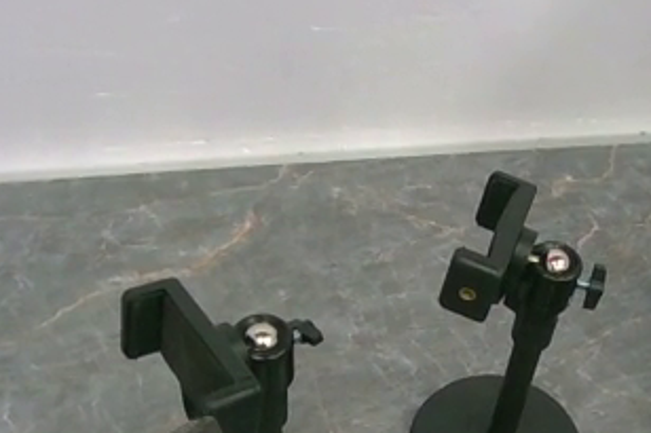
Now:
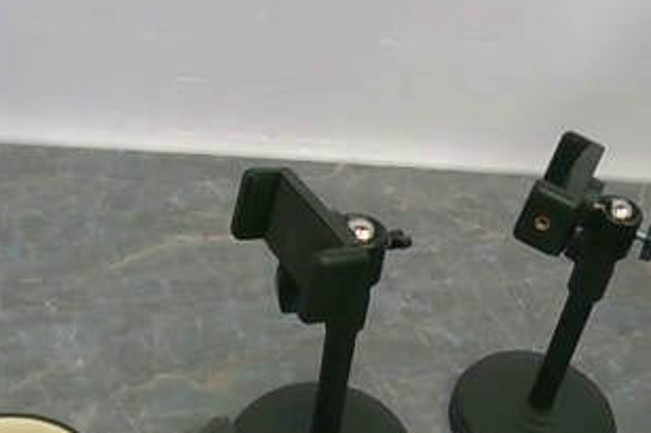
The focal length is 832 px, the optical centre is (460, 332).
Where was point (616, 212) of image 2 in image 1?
[551, 264]
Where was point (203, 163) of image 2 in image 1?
[137, 184]
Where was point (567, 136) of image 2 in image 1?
[495, 176]
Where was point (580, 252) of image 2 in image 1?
[518, 305]
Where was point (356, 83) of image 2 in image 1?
[289, 76]
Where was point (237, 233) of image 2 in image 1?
[129, 352]
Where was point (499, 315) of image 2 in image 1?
[459, 330]
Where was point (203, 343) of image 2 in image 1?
[144, 404]
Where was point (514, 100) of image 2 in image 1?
[465, 72]
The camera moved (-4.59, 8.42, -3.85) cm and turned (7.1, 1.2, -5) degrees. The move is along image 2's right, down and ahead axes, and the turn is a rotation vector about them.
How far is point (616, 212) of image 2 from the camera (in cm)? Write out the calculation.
In image 1: (551, 264)
Lens distortion: small
With the camera's turn undone = (551, 264) rotated by (-7.1, -1.2, 5) degrees = (534, 375)
Disparity in y = 375 - 212 = 163 px
Pixels from centre = 375 - 332 = 43 px
Depth = (focal length * move down - pixels from centre * move ahead) / disparity = (832 * 8.42 - 43 * (-3.85)) / 163 = (7005.44 - (-165.55)) / 163 = 7170.99 / 163 = 44.0 cm
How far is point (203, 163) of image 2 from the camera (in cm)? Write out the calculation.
In image 1: (137, 184)
Lens distortion: small
With the camera's turn undone = (137, 184) rotated by (-7.1, -1.2, 5) degrees = (132, 260)
Disparity in y = 260 - 163 = 97 px
Pixels from centre = 260 - 332 = -72 px
Depth = (focal length * move down - pixels from centre * move ahead) / disparity = (832 * 8.42 - (-72) * (-3.85)) / 97 = (7005.44 - 277.2) / 97 = 6728.24 / 97 = 69.4 cm
